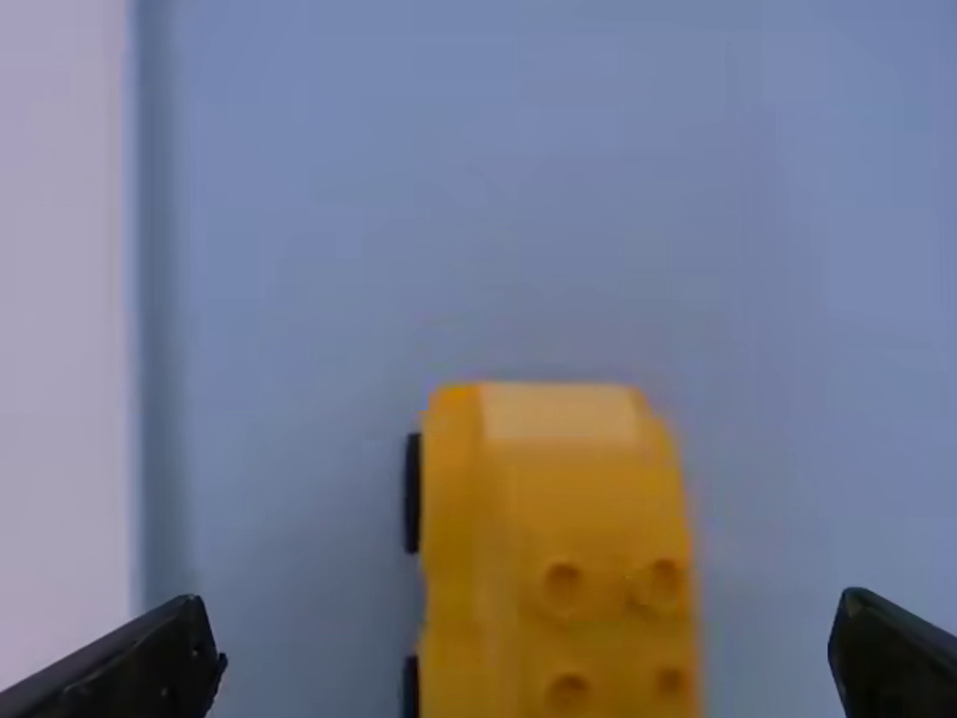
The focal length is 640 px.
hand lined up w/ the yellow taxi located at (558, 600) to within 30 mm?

yes

